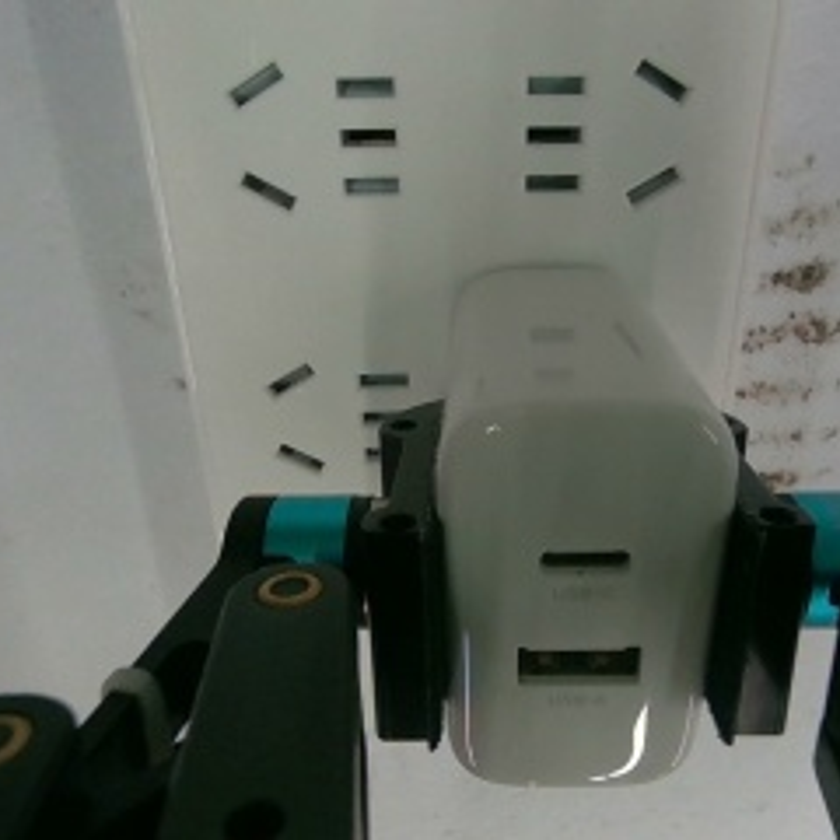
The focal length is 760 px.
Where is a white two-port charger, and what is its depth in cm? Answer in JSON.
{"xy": [586, 463], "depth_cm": 7.3}
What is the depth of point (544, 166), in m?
0.106
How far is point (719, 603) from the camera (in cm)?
8.2
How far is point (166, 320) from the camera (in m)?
0.142
